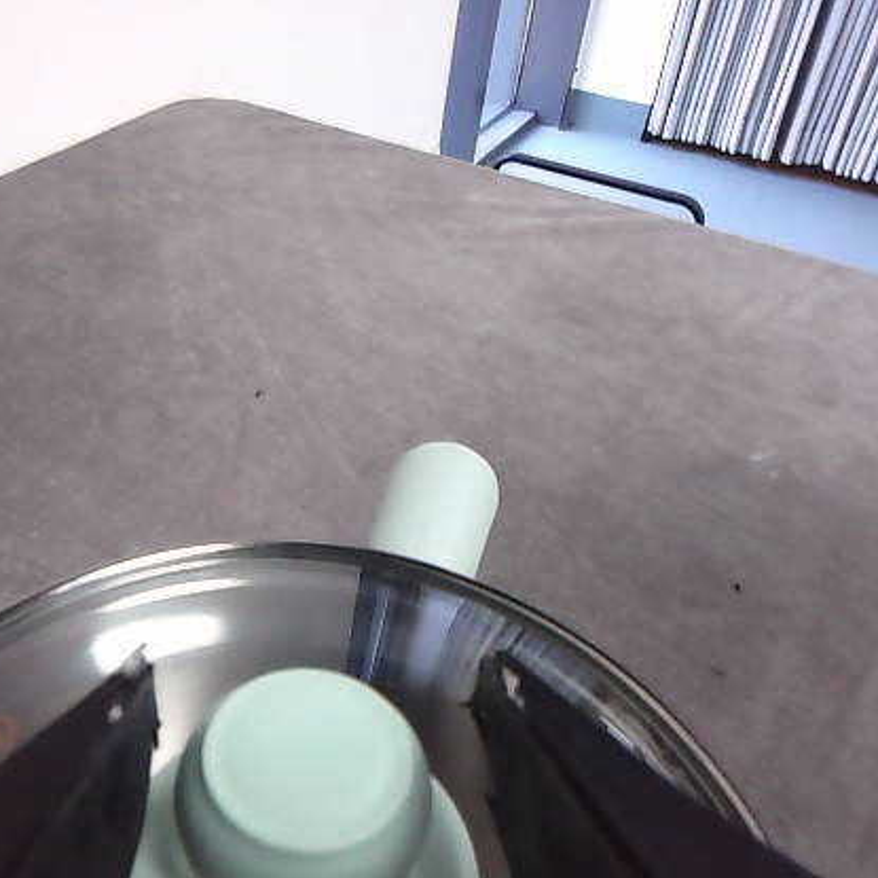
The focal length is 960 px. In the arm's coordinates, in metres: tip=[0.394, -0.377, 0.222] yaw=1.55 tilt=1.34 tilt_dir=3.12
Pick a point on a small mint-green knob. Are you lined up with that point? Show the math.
Small mint-green knob: at (309, 783)
Going straight down, the gripper lands at: (328, 687)
Error right in the image ≈ -0.002 m
Error up in the image ≈ -0.014 m
Image right, in the arm's axes = (cos(yaw), sin(yaw)) = (cos(1.55), sin(1.55)) = (0.021, 1.000)
Image up, in the arm's axes = (-sin(yaw), cos(yaw)) = (-1.000, 0.021)
Move = error right · image right + error up · image up = -0.002 · (0.021, 1.000) + (-0.014) · (-1.000, 0.021) = (0.014, -0.002) m
Goal = tip + move = (0.394, -0.377) + (0.014, -0.002) = (0.408, -0.379) m
Length of the move = √(0.014² + (-0.002)²) = 0.014 m
Lined up (within 0.02 m)? 0.014 < 0.02, so yes
